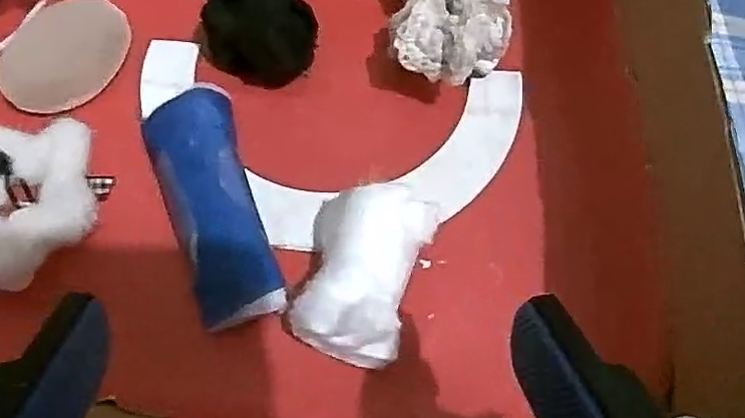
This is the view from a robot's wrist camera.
Is this statement false or true: the white cotton wad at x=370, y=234 is not to the left of the blue roll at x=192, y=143? Return JSON. Answer: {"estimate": "true"}
If the hand sits mid-frame, which side of it, right or left, has less room to spare because of the blue roll? Return JSON. Answer: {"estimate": "left"}
Suppose the photo is turned upside down. Does the white cotton wad end up nearer the bottom than the blue roll? Return JSON. Answer: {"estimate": "no"}
Which way must the camera pan, right or left, for the black scrunchie to leave the frame without ever passing the middle? Return JSON. Answer: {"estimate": "right"}
Someone sees this photo reflected in a mirror. Which half, left or right, should they look at to find the black scrunchie? Return JSON. Answer: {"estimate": "right"}
